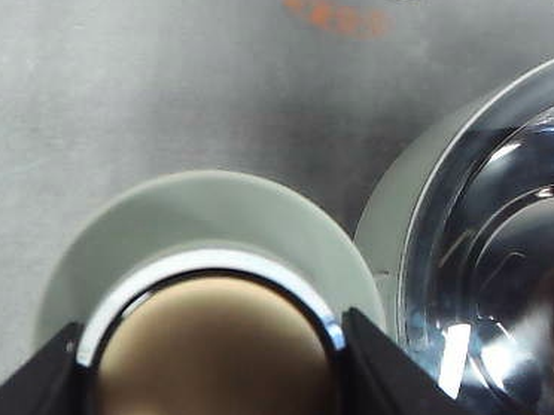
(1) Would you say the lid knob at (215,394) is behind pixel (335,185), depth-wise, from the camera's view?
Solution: no
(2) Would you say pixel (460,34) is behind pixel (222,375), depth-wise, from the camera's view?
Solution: yes
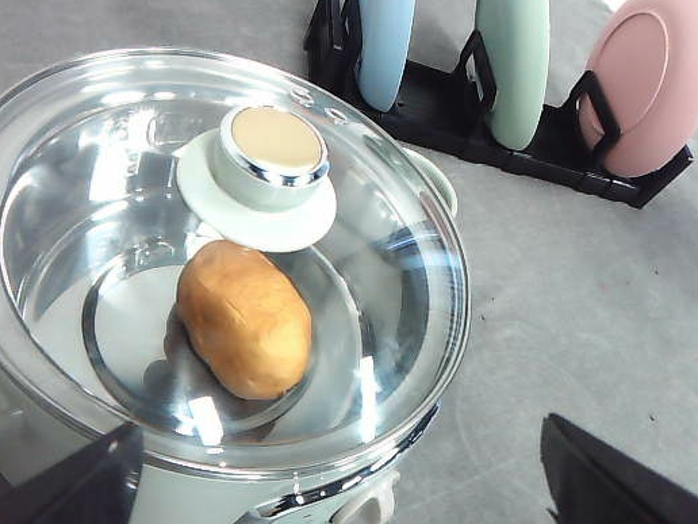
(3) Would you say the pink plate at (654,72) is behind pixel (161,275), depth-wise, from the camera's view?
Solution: yes
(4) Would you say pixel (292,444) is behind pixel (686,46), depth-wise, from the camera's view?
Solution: no
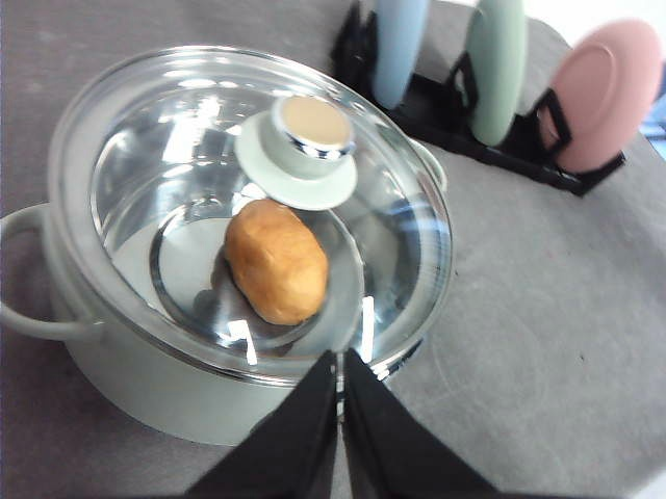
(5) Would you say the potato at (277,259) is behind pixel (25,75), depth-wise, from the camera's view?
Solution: no
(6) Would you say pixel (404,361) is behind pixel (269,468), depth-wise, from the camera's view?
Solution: yes
